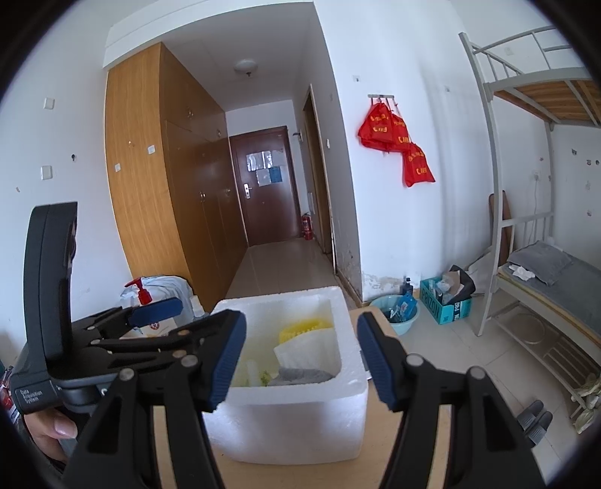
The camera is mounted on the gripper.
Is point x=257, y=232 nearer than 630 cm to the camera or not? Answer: Yes
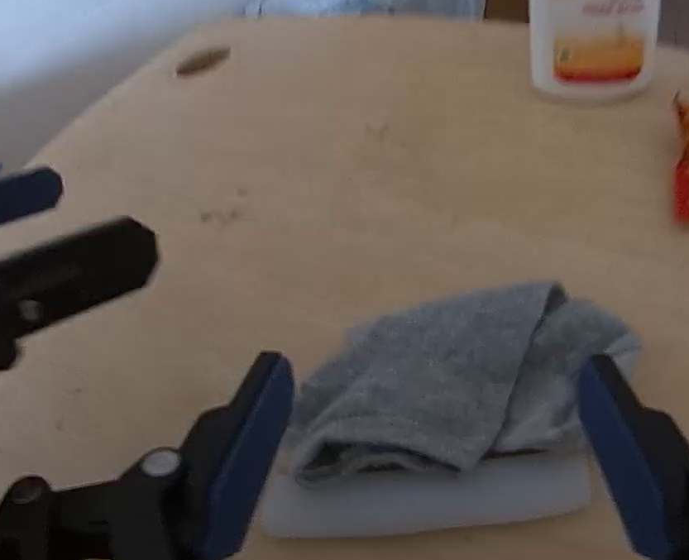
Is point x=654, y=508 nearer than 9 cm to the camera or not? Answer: Yes
